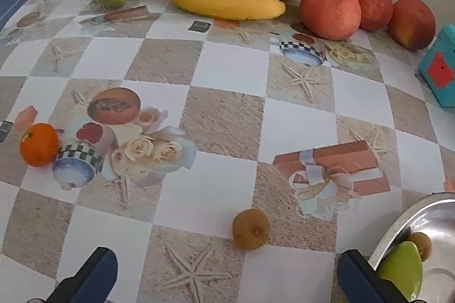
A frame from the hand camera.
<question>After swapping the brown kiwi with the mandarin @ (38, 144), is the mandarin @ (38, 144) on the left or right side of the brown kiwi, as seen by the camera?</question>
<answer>right</answer>
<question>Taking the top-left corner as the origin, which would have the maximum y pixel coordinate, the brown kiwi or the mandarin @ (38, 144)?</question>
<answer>the brown kiwi</answer>
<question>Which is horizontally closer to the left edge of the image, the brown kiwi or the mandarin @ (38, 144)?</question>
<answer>the mandarin</answer>
